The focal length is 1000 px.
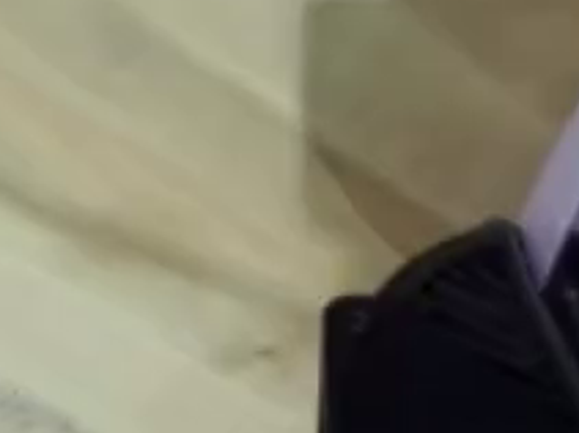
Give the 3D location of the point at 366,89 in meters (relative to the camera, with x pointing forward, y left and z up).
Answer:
(0.319, -0.025, 0.041)

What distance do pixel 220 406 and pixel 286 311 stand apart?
45 mm

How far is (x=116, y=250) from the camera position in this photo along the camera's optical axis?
342mm

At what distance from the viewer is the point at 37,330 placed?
1.160 feet

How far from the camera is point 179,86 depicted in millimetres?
321

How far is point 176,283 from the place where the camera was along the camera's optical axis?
34.5cm

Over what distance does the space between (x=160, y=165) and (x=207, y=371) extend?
3.07 inches

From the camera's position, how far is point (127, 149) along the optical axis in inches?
12.96

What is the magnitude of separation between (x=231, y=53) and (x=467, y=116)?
0.08 m

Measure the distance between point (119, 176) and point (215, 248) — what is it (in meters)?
0.04

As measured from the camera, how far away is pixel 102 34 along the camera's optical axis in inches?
12.43

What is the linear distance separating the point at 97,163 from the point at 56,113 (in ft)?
0.07

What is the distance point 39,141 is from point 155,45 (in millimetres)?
51

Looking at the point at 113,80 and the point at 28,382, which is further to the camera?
the point at 28,382

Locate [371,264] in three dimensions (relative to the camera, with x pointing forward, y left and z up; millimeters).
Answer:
(340, -28, -16)

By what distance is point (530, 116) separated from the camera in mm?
320

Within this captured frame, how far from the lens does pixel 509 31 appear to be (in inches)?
12.24

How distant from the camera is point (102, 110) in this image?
1.065 feet

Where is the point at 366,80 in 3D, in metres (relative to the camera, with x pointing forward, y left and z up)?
(0.318, -0.025, 0.043)

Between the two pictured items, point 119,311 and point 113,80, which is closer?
point 113,80
